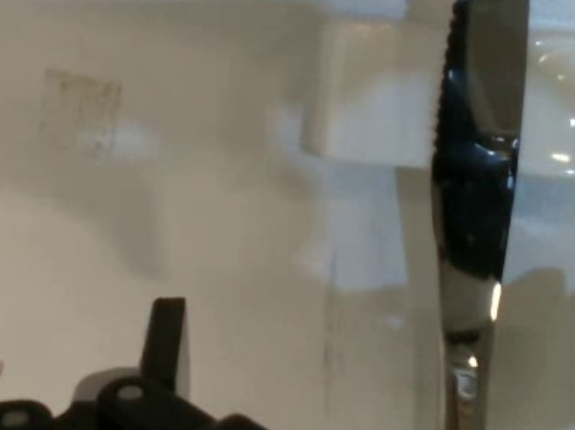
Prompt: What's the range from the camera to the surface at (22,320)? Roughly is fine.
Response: 223 mm

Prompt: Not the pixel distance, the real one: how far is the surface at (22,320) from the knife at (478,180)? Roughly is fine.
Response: 116 mm

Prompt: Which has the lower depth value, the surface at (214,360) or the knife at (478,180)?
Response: The knife at (478,180)

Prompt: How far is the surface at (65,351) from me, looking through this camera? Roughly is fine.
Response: 224 mm

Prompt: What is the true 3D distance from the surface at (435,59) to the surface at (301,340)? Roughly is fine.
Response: 76 mm

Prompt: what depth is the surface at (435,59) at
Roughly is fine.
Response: 194 mm

